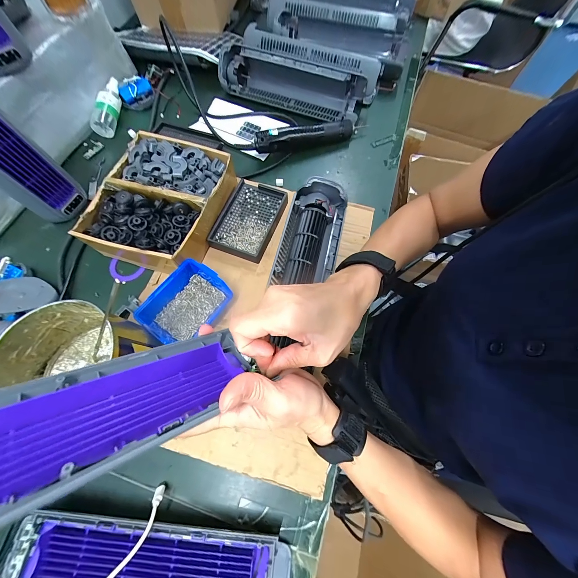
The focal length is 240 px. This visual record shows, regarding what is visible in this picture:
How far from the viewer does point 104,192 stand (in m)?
0.375

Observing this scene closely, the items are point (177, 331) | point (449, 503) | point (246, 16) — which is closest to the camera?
point (449, 503)

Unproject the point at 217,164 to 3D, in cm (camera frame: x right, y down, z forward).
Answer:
(-11.4, -20.1, 39.2)

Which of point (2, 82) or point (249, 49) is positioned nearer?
point (2, 82)

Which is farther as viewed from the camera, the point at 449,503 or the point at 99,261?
the point at 99,261

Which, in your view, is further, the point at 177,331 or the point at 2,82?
the point at 2,82

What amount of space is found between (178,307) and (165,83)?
0.551 meters

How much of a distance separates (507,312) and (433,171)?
0.788 meters

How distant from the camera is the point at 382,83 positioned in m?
0.580

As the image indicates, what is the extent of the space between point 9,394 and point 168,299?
0.712 ft

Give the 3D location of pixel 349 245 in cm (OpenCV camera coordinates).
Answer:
(10.3, -7.4, 41.3)

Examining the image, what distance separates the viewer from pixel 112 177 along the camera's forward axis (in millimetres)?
382

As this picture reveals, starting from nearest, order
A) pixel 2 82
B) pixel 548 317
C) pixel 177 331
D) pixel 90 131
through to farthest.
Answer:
1. pixel 548 317
2. pixel 177 331
3. pixel 2 82
4. pixel 90 131

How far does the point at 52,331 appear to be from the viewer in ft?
0.909

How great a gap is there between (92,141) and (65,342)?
427 mm

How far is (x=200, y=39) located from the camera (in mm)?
561

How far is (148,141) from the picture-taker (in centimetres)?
39.6

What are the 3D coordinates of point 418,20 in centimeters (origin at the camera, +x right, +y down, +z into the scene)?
(39.3, -81.4, 74.0)

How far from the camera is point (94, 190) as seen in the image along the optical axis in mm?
465

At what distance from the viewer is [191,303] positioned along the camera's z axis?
0.364 m

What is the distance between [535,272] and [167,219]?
0.423 m

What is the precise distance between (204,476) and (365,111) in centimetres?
72.3

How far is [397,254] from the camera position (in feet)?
0.968
